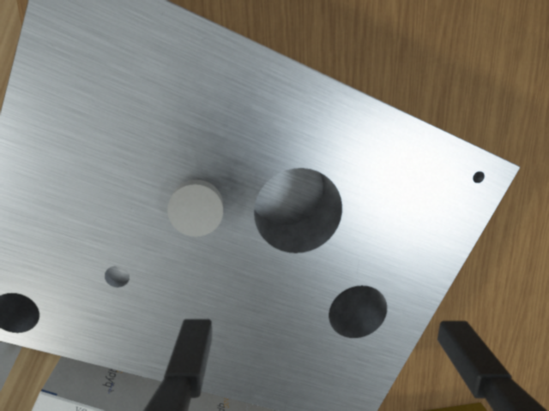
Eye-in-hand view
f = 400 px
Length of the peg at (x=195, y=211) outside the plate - 0.9 centimeters
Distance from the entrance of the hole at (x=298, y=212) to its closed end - 3.8 centimeters
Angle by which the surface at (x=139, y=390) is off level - 90°
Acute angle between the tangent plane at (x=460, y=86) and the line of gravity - 90°
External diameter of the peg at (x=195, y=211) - 2.3 centimeters
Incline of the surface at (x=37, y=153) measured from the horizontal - 0°
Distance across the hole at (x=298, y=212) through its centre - 4.1 centimeters
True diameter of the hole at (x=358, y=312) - 3.0 centimeters
